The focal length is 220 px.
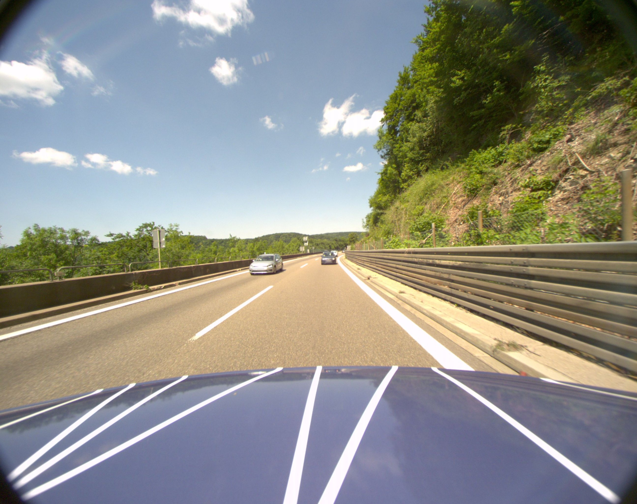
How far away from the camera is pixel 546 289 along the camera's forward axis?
2.89 meters

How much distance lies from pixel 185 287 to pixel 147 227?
1719 cm

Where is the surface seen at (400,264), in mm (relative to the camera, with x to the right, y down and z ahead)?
(3107, 379, 8556)

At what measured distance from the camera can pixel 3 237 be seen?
55.4ft

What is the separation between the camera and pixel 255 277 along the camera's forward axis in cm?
1526

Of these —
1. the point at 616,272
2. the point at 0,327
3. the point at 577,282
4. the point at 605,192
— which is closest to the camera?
the point at 616,272

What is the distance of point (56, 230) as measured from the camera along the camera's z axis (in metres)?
18.6

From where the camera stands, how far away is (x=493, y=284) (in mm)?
3899

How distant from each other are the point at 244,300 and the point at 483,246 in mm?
7078

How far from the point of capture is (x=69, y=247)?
59.9 feet

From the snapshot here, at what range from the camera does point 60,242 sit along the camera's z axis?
61.3 feet

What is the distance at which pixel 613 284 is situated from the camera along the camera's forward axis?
2.23 m

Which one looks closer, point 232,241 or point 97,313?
point 97,313

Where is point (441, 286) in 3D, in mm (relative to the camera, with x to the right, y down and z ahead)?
(3118, 815, 5727)

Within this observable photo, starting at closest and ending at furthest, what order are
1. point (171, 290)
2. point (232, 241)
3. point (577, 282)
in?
point (577, 282) → point (171, 290) → point (232, 241)

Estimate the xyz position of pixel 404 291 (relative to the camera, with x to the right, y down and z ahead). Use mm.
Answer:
(3069, 1333, 8144)

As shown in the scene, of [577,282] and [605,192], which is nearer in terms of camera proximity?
[577,282]

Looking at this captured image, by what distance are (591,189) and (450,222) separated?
6.23m

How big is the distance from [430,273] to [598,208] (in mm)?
3649

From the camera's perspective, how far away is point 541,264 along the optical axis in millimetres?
2935

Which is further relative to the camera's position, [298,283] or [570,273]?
[298,283]

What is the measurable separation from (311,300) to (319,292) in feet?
4.63

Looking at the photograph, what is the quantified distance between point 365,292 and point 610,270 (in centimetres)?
720
